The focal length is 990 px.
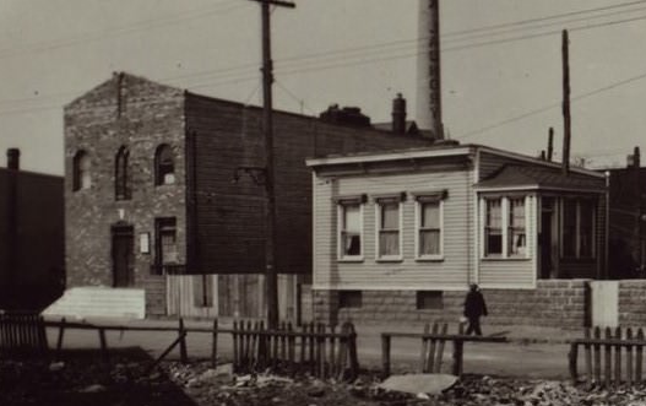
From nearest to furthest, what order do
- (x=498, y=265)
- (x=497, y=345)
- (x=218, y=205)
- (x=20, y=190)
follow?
(x=497, y=345) → (x=498, y=265) → (x=218, y=205) → (x=20, y=190)

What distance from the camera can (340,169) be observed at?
109 feet

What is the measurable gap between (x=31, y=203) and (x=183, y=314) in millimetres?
14455

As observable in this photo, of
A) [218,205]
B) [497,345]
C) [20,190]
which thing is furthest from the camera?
[20,190]

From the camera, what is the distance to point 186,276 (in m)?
35.2

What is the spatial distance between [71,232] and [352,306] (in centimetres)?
1377

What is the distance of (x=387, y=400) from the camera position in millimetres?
14300

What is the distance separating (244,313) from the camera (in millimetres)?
33360

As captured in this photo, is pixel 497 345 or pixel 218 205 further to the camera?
pixel 218 205

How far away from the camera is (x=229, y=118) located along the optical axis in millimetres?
38755

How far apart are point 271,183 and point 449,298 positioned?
23.3 ft

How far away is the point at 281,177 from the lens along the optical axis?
133 feet

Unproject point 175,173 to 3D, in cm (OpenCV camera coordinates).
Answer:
(-550, -110, 3691)

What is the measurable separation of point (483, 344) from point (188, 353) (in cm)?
692

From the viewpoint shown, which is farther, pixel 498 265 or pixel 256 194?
pixel 256 194

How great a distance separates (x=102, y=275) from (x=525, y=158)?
17186 mm

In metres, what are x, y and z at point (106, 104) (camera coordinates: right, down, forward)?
(-8.68, -3.93, 39.43)

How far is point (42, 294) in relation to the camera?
4476 centimetres

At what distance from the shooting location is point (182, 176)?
3676cm

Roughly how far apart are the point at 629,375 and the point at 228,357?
338 inches

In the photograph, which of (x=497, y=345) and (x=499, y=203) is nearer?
(x=497, y=345)

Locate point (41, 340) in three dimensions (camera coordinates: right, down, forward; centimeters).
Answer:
(-647, 315, 2239)

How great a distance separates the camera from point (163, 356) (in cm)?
1933
